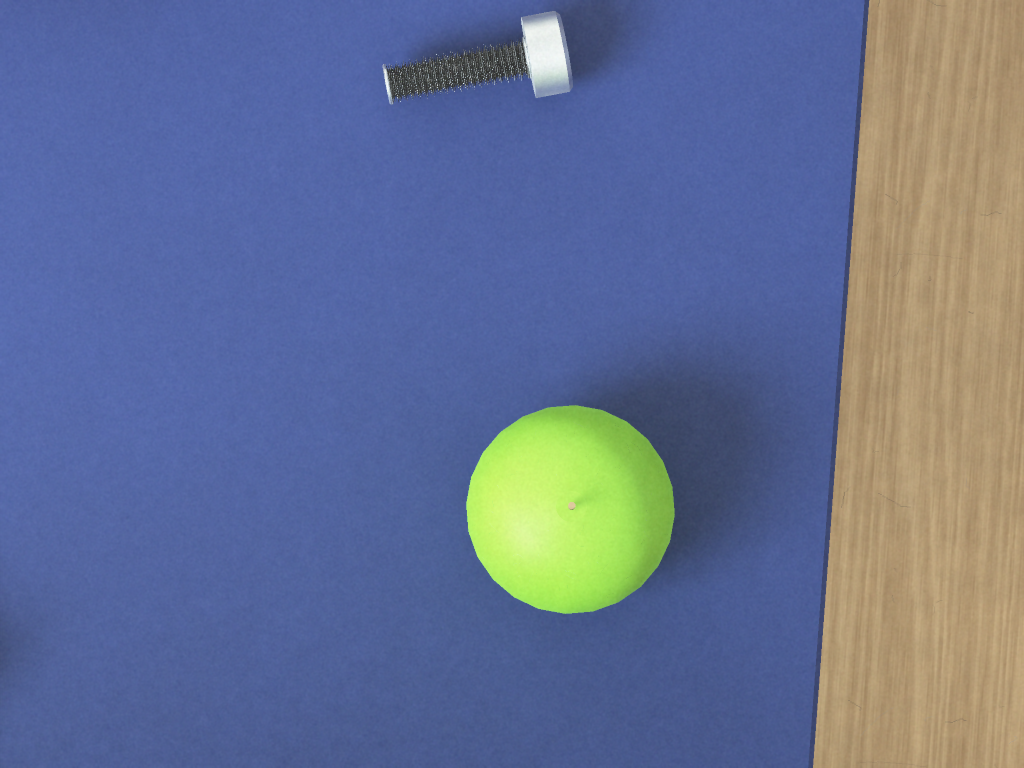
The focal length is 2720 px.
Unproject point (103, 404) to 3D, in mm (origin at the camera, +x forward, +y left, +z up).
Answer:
(1016, 153, -8)

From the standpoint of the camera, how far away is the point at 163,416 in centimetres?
101.5

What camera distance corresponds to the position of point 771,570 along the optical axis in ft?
3.309

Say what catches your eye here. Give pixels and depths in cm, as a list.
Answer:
- bolt (527, 57): 100.1 cm

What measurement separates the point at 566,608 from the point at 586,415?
2.70 inches

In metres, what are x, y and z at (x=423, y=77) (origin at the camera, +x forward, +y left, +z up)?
(1.002, 0.033, 0.113)

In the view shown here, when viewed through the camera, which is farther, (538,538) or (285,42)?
(285,42)

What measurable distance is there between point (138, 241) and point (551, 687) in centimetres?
22.7

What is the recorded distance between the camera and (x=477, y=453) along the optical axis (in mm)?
1013

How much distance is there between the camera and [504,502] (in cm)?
94.9

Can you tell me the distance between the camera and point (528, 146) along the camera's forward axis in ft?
3.352

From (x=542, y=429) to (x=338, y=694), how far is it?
134 millimetres

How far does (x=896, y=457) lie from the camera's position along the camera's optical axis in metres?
1.704

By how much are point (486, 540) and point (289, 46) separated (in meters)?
0.209

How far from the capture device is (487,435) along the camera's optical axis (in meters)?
1.013

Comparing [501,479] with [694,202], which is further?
[694,202]

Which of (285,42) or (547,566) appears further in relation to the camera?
(285,42)

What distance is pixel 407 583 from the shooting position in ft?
3.312
